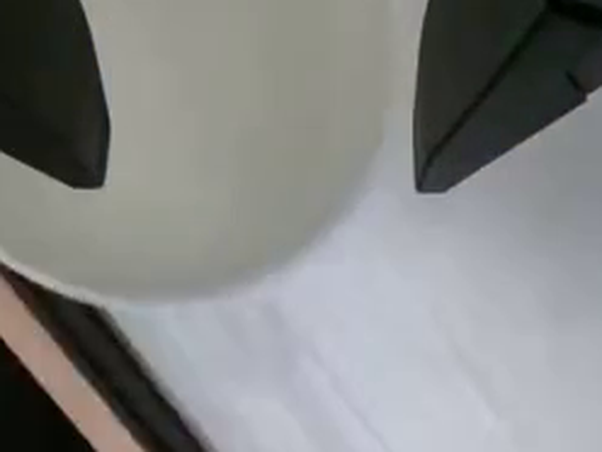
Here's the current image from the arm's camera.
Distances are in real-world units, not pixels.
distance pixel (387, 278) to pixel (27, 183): 20cm
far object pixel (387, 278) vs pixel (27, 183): pixel (387, 278)
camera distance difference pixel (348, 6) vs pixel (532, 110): 19cm
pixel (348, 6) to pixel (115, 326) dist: 22cm
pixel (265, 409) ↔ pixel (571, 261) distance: 18cm
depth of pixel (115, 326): 41cm
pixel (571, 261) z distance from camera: 41cm
